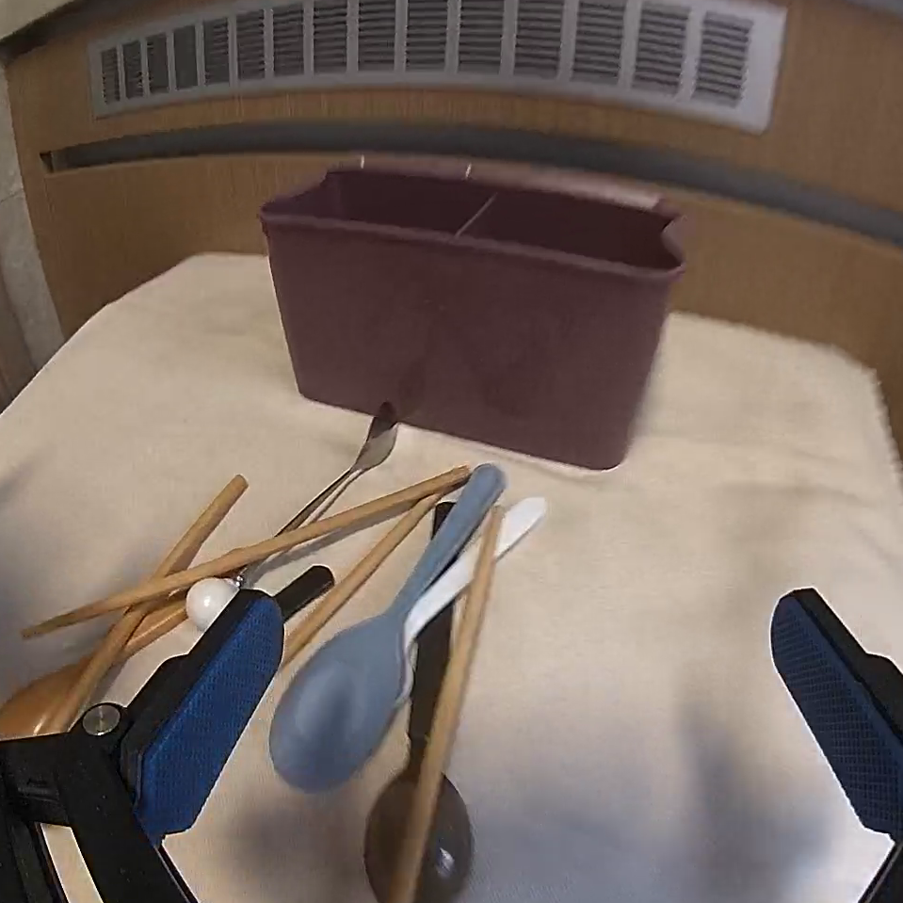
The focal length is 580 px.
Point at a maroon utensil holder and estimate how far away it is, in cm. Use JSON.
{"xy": [501, 313], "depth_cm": 22.7}
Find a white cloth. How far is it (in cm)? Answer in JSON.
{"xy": [673, 848], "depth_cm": 13.8}
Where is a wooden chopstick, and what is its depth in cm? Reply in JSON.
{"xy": [433, 488], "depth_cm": 24.8}
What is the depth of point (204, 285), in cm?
40.1
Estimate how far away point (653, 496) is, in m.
0.257
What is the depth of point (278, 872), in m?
0.124
